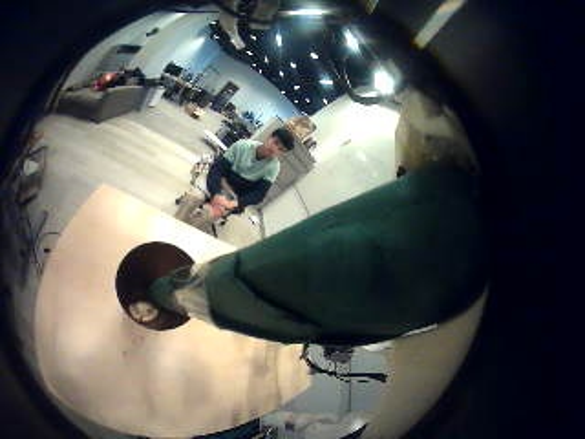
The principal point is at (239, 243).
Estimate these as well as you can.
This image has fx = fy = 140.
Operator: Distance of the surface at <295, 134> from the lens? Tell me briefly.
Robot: About 1.55 m from the camera.
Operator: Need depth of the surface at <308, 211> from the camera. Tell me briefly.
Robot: About 1.72 m from the camera.
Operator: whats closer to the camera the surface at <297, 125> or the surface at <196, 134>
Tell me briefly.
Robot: The surface at <297, 125> is closest.
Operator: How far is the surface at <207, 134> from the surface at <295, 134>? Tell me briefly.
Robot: About 2.28 m apart.
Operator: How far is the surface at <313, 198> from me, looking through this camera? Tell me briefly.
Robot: 1.72 m or so.
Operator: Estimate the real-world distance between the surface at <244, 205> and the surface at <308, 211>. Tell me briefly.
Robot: ~1.09 m
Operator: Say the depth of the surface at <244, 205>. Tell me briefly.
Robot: It's roughly 1.10 m from the lens.
